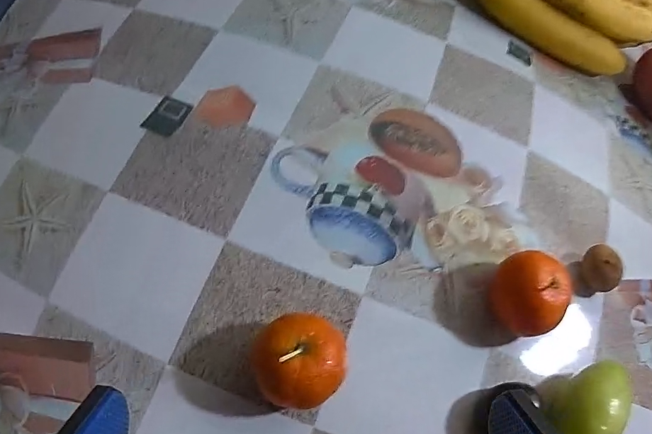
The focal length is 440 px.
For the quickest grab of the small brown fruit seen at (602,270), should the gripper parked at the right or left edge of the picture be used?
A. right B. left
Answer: A
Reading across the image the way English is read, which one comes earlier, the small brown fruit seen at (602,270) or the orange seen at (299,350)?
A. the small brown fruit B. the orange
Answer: B
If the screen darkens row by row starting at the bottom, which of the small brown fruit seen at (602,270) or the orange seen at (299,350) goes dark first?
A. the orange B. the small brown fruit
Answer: A
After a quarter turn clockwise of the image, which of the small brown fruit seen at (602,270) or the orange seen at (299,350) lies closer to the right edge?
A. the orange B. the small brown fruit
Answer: B
